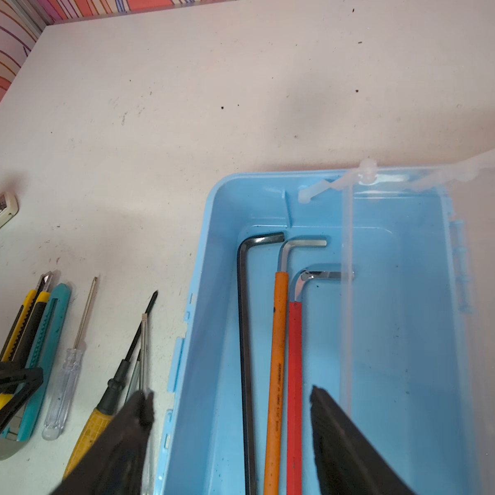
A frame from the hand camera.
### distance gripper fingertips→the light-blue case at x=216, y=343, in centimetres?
About 13.3 centimetres

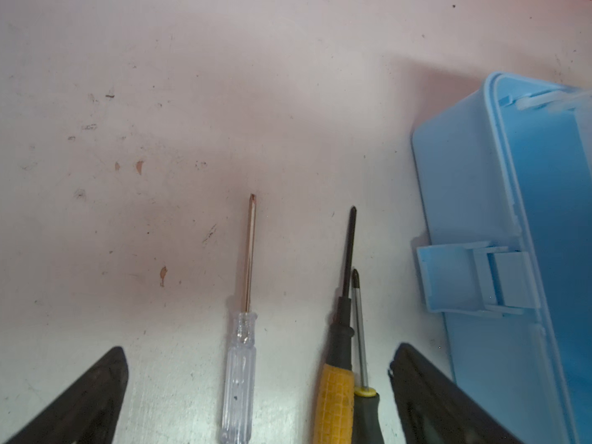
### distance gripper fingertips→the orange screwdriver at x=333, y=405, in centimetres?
About 11.2 centimetres

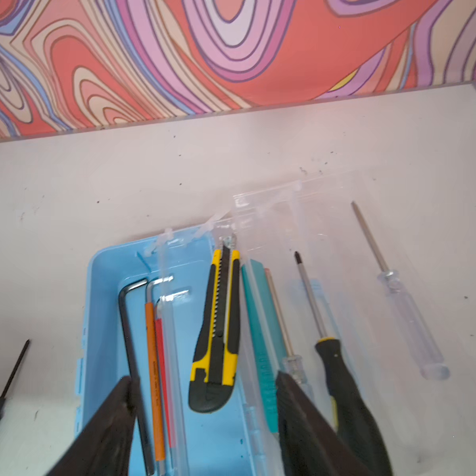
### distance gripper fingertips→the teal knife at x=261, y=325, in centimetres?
About 14.8 centimetres

